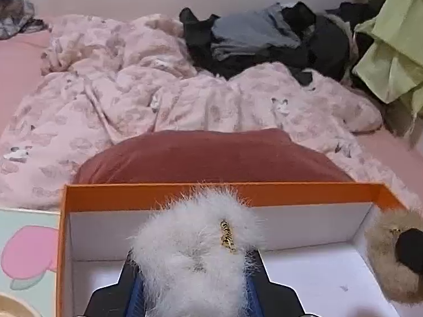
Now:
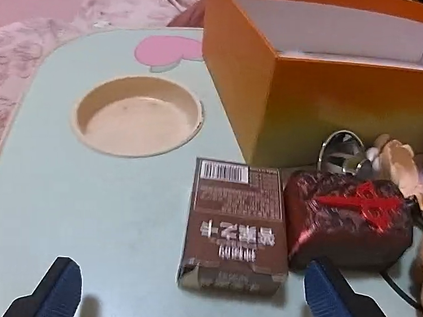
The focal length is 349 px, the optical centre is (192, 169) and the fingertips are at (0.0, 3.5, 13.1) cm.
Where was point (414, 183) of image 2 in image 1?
out of view
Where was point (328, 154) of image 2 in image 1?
out of view
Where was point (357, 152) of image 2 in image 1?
out of view
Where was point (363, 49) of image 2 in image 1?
[275, 241]
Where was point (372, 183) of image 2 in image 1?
out of view
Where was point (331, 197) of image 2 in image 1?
out of view
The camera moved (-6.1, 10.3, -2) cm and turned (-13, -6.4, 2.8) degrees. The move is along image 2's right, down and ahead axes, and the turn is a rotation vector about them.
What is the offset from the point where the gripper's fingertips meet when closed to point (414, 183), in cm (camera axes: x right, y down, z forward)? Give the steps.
Same point in image 1: out of view, so can't triangulate
Depth by eye ≈ 16.7 cm
Right of the camera ≈ 12.4 cm
Down from the camera ≈ 0.8 cm
From the fingertips = (right, down, depth) − fingertips = (12.4, 0.8, 16.7) − (0.0, 3.5, 13.1) = (12.4, -2.7, 3.6) cm
Between the fingers? no
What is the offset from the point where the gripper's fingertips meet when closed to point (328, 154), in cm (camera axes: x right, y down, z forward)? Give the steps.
Same point in image 1: out of view, so can't triangulate
Depth by eye ≈ 16.3 cm
Right of the camera ≈ 6.7 cm
Down from the camera ≈ -0.8 cm
From the fingertips = (right, down, depth) − fingertips = (6.7, -0.8, 16.3) − (0.0, 3.5, 13.1) = (6.7, -4.3, 3.2) cm
Between the fingers? no
